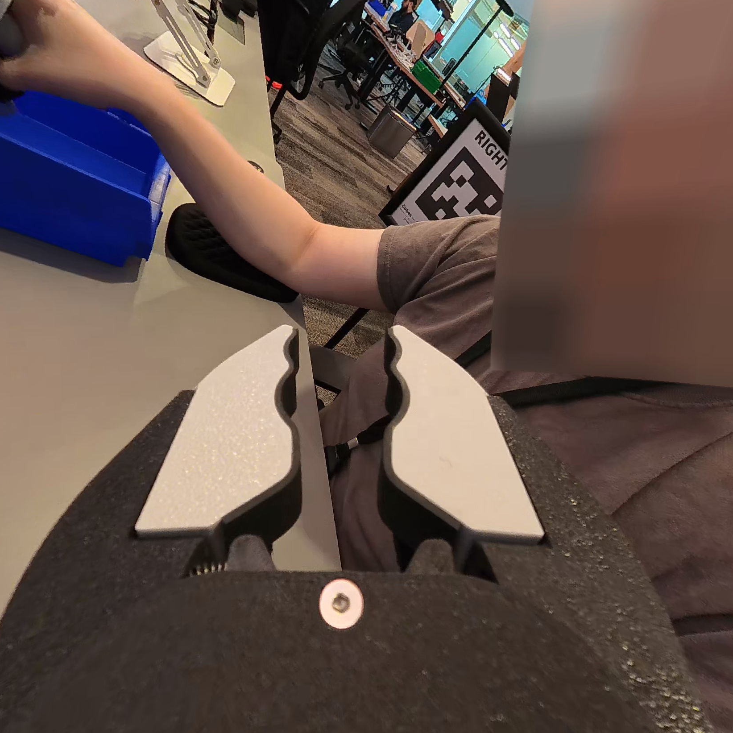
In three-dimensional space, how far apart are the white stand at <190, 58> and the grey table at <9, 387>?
81.1 cm
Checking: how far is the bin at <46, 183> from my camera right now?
27.0 cm
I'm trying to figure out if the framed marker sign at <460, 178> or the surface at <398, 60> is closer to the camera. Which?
the framed marker sign at <460, 178>
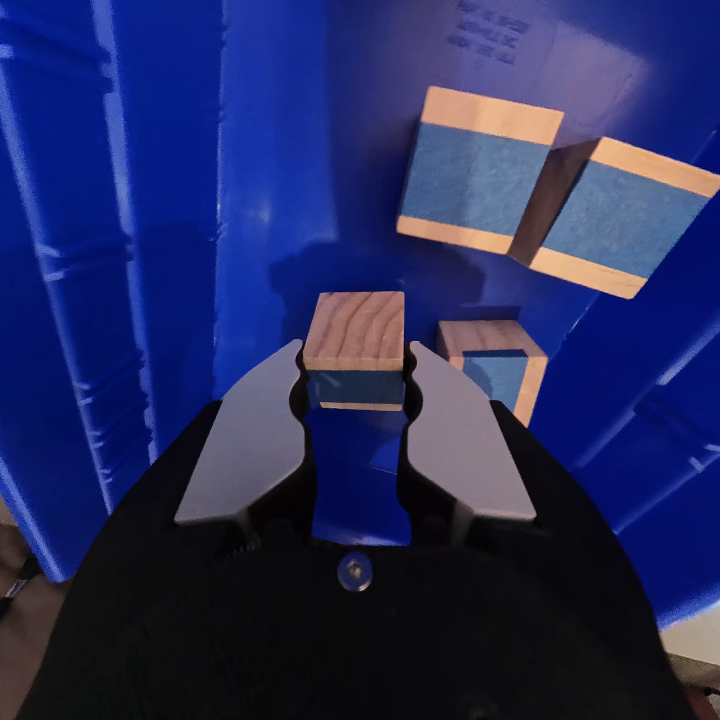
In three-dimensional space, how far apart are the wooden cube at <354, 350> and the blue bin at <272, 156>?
9.1 cm
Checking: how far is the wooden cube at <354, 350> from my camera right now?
11.4 cm
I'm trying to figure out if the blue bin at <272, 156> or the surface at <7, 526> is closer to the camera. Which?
the blue bin at <272, 156>
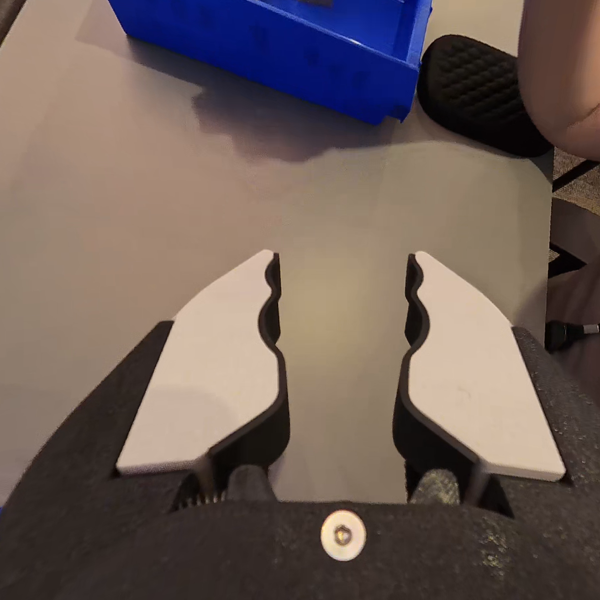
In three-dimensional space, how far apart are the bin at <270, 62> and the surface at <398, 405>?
36.0 cm
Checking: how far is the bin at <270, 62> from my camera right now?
33.6 cm
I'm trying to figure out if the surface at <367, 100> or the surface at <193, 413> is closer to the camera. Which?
the surface at <193, 413>
